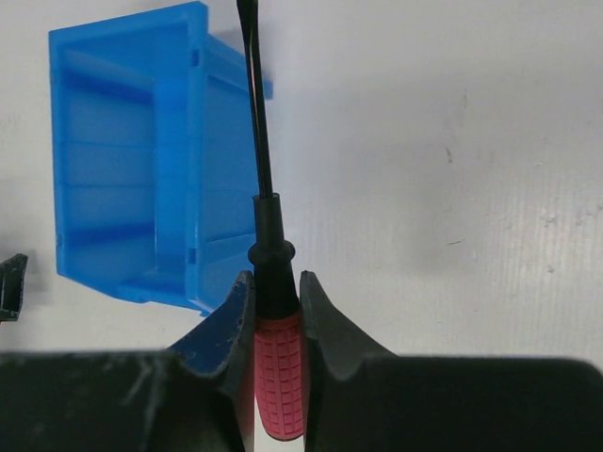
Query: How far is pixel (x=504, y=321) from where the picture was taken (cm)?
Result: 31.5
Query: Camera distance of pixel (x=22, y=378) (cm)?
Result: 3.2
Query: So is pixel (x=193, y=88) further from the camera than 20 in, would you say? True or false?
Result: false
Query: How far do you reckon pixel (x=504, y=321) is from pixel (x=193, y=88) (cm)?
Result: 28.5
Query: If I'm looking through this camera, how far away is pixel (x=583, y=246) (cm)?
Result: 29.2
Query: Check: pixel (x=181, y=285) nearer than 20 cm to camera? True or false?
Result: false
